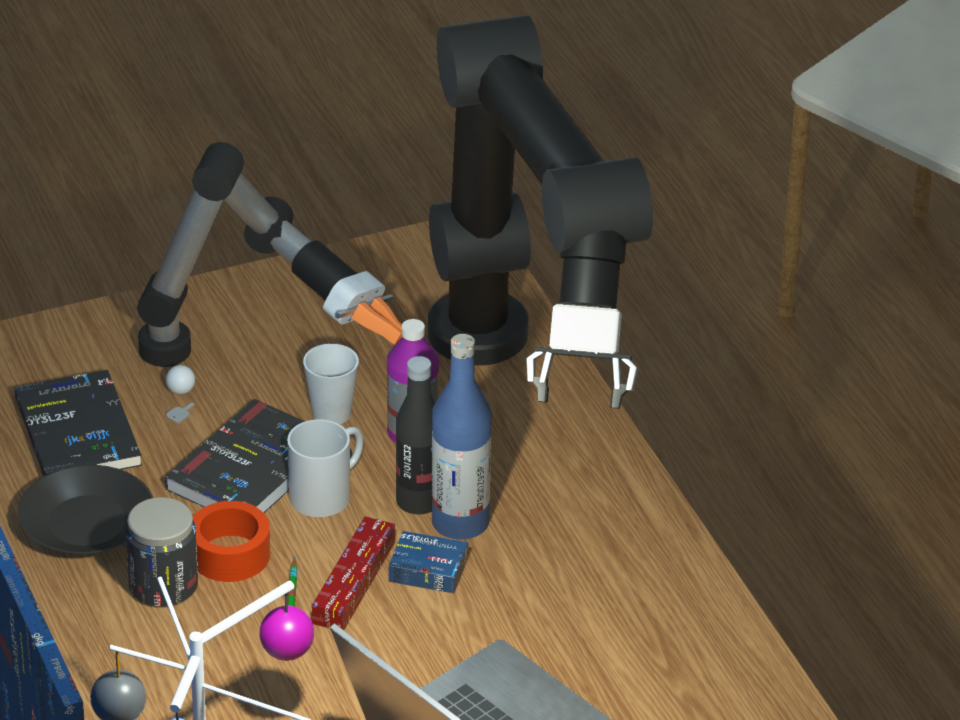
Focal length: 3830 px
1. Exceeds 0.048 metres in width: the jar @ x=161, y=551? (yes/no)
yes
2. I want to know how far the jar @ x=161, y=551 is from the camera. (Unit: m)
roughly 4.84 metres
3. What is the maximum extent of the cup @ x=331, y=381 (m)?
roughly 0.10 metres
